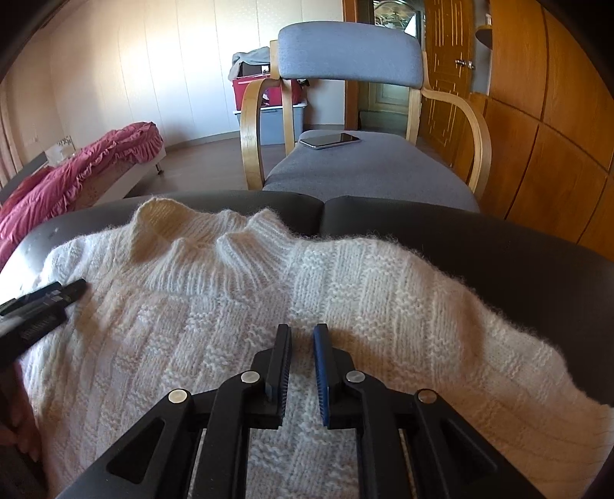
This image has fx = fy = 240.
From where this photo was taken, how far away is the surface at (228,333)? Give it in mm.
124mm
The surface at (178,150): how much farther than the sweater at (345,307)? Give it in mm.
1902mm
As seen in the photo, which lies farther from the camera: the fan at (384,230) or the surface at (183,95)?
not in view
